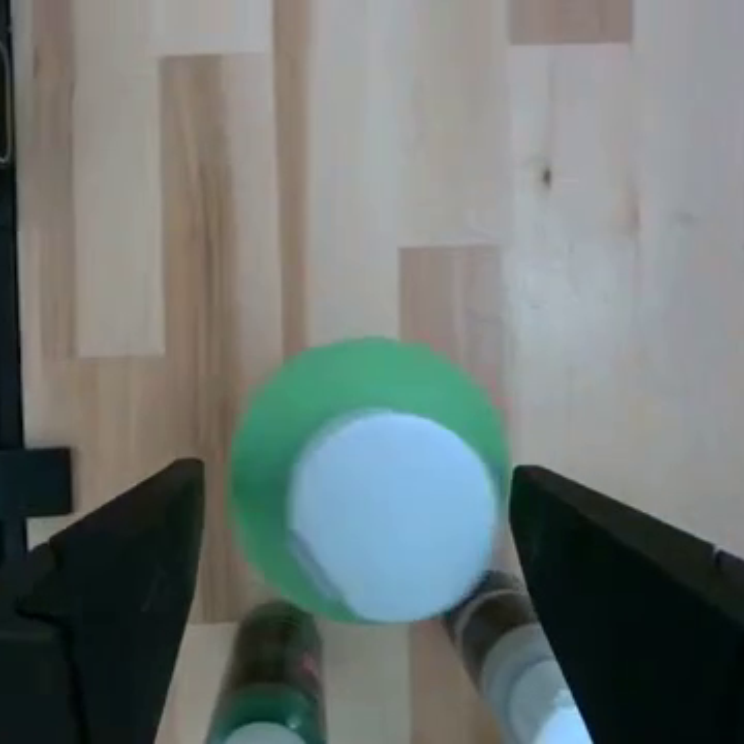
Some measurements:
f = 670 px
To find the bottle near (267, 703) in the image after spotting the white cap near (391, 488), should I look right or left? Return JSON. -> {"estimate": "left"}
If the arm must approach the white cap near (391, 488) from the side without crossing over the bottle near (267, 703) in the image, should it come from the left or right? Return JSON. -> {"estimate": "right"}
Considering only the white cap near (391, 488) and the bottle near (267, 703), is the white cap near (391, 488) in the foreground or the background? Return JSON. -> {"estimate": "the foreground"}
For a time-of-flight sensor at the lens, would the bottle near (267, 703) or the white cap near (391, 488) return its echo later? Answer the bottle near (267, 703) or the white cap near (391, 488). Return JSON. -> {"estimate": "the bottle"}
